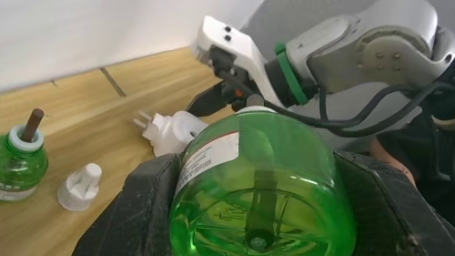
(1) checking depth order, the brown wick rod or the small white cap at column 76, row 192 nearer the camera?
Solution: The brown wick rod.
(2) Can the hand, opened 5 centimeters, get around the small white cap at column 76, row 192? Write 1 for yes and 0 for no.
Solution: 1
